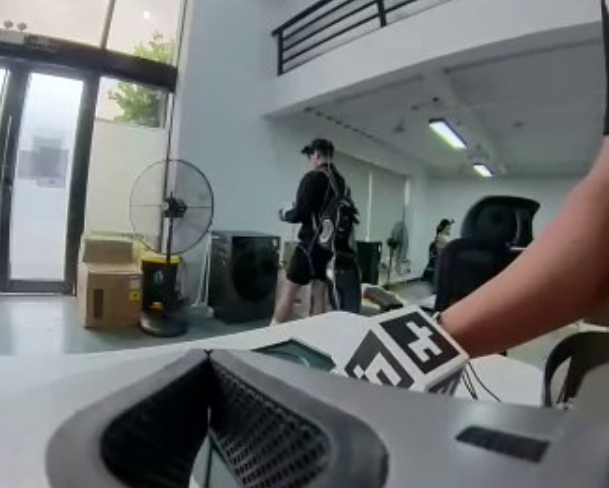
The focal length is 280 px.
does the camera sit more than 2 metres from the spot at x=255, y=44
yes
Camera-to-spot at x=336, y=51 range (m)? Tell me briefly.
The depth is 2.85 metres.
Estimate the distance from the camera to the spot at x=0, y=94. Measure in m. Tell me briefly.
1.45 metres or so.
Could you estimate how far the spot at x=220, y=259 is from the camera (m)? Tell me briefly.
Roughly 2.66 metres from the viewpoint.
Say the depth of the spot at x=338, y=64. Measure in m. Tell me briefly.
I'd estimate 2.85 metres.
